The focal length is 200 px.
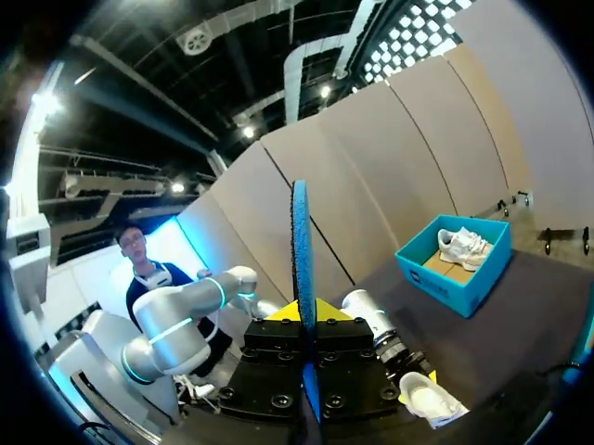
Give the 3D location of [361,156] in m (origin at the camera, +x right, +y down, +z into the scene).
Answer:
(0.494, -0.695, 1.758)

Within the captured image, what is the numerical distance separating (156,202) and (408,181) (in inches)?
278.77

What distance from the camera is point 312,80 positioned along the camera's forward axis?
502.7cm

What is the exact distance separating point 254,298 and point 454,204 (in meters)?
2.15

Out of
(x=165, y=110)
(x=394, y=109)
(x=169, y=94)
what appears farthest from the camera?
(x=165, y=110)

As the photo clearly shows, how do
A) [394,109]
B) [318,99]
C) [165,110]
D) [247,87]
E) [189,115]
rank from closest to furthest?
1. [394,109]
2. [165,110]
3. [189,115]
4. [247,87]
5. [318,99]

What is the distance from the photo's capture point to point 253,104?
4796mm

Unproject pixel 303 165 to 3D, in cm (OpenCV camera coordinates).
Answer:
(-5.6, -55.0, 165.6)

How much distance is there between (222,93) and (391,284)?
233.87 inches

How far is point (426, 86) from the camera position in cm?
132.9

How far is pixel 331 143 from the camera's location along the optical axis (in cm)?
173.3

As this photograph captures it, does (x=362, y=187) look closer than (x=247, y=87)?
Yes

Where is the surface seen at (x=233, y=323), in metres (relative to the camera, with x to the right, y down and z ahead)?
(-0.889, 1.100, 1.946)

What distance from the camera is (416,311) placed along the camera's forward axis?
1.848 ft

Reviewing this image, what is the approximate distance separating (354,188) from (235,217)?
1203 millimetres

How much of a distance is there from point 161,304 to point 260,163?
149.5 cm

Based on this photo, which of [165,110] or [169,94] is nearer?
[169,94]

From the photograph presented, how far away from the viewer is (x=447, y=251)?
2.007ft

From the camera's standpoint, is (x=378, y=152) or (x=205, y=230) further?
(x=205, y=230)

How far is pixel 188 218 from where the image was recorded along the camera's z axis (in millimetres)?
1810

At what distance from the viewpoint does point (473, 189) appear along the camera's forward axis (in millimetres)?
1579

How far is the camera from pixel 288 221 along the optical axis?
173.3 cm

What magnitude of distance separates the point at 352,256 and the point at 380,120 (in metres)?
1.37
